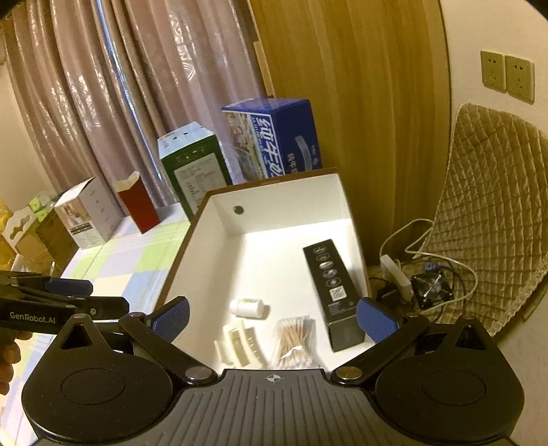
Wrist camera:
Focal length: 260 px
Question: In three-dimensional space, how far apart are the black product box seen at (337, 293) and the white bottle seen at (244, 307) in centimeters?
Answer: distance from the black product box seen at (337, 293) to the white bottle seen at (244, 307) is roughly 14.8 cm

Question: The black product box seen at (337, 293) less wide than 2 cm? Reply YES or NO.
Answer: NO

Question: Tell me the distance between the green carton seen at (191, 155) and the white box seen at (88, 209). Report lengths in centimeters.
Answer: The distance of the green carton seen at (191, 155) from the white box seen at (88, 209) is about 40.4 cm.

Question: Which has the lower depth value, the green carton seen at (191, 155) or the black product box seen at (337, 293)?
Answer: When the green carton seen at (191, 155) and the black product box seen at (337, 293) are compared by distance to the camera, the closer is the black product box.

